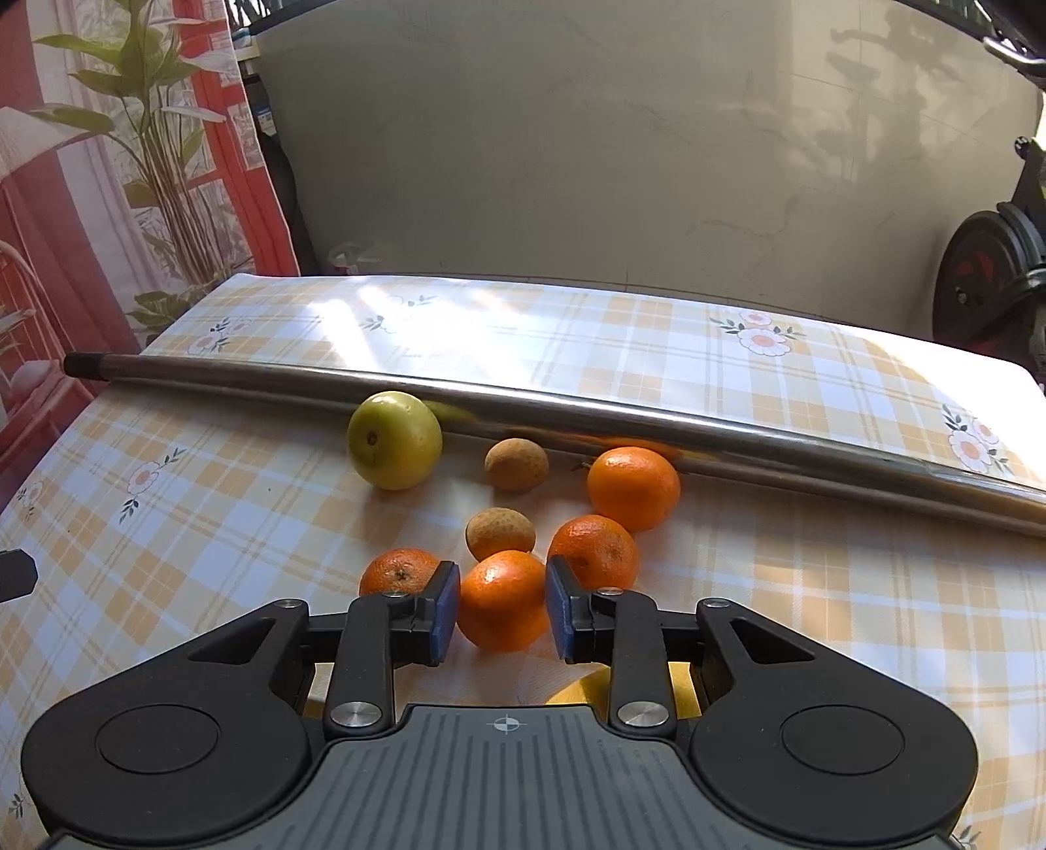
Say the depth of the green round fruit at column 394, row 440. In inches, please. Approx. 9.3 in
With the gripper opened to 5 in, will the green round fruit at column 394, row 440 fit between the fingers? Yes
Estimate the camera's range to the metal pole at column 589, row 419. In inches, please. Approx. 9.7 in
Judging from the image, how far is the metal pole at column 589, row 419 from the checked tablecloth at column 197, row 524 in inches? Approx. 9.6 in
